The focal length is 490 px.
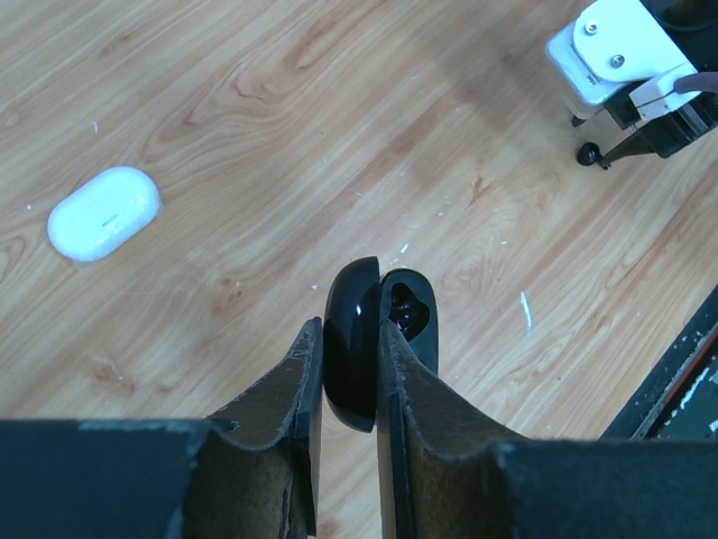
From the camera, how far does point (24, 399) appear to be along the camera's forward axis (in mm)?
287

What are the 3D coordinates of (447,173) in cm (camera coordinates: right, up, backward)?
(6.6, 7.1, -36.3)

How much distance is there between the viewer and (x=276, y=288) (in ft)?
1.073

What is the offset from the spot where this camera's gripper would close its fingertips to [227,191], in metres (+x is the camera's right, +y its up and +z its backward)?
(-0.087, 0.071, -0.176)

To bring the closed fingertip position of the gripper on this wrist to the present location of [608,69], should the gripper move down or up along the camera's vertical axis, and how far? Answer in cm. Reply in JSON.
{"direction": "up", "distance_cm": 11.2}

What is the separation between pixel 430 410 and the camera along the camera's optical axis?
83 mm

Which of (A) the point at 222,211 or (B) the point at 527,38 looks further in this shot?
(B) the point at 527,38

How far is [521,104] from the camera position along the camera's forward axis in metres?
0.382

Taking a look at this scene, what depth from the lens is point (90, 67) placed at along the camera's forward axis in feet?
1.027

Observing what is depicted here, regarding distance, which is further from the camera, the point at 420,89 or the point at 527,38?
the point at 527,38

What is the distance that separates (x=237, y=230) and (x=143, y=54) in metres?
0.133

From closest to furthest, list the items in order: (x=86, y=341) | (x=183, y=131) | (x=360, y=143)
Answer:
1. (x=86, y=341)
2. (x=183, y=131)
3. (x=360, y=143)

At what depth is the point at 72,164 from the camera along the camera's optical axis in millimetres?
305

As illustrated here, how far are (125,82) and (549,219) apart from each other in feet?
1.048

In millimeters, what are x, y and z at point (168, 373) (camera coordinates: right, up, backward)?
(-121, -66, -307)

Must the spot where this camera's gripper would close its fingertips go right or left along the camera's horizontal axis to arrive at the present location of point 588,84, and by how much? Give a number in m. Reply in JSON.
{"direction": "right", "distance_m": 0.111}

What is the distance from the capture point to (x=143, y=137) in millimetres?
316

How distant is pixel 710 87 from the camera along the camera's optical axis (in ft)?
0.654

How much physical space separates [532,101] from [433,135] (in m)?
0.091

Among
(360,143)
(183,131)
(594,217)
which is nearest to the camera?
(183,131)

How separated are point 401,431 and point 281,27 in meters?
0.340

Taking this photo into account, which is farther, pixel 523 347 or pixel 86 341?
pixel 523 347

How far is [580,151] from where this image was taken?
1.265 ft

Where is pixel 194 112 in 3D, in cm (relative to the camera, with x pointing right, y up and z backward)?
(-11.0, 10.5, -32.5)

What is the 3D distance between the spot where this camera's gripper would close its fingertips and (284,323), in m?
0.184

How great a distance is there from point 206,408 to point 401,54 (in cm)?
28.6

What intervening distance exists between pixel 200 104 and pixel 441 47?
185 millimetres
